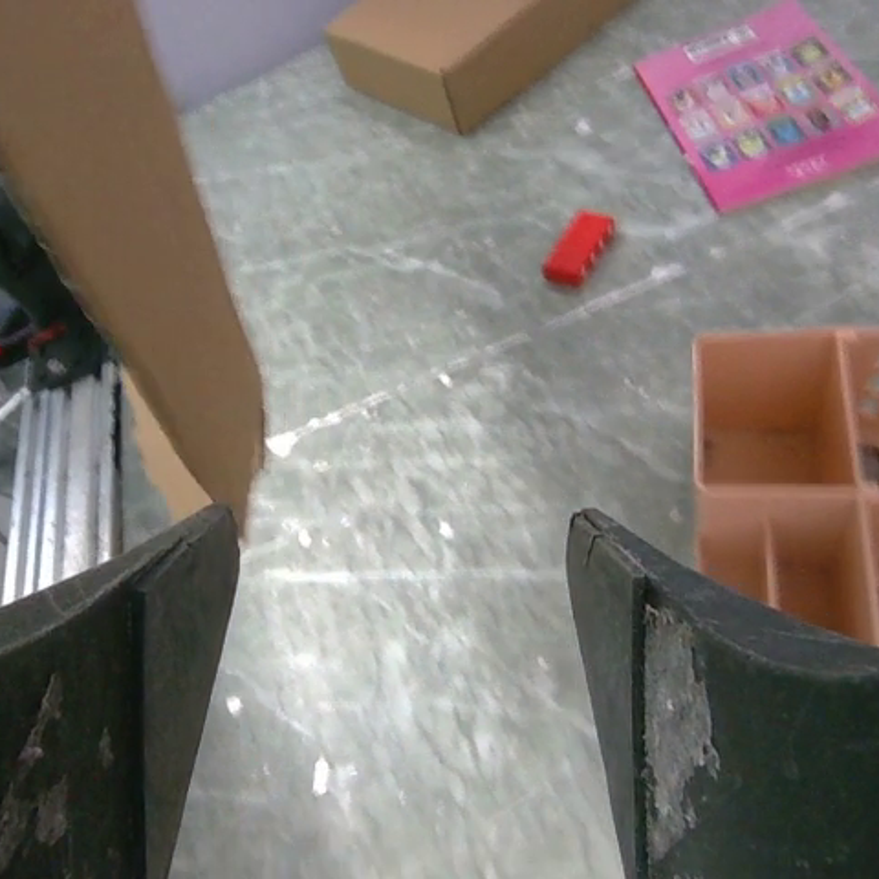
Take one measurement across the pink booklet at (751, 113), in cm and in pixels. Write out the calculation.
Real size ≈ 13.2 cm
Edges: (680, 143), (858, 70)
Apparent size = sqrt((858 - 680)^2 + (143 - 70)^2) = 192 px
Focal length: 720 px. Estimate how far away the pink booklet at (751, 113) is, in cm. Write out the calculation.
Depth = focal length * real size / apparent size = 720 * 13.2 / 192 = 49.5 cm
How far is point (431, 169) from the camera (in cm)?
61.9
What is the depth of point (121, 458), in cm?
55.6
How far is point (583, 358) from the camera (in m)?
0.469
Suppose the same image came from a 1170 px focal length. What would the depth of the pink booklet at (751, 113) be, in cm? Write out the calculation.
Depth = focal length * real size / apparent size = 1170 * 13.2 / 192 = 80.4 cm
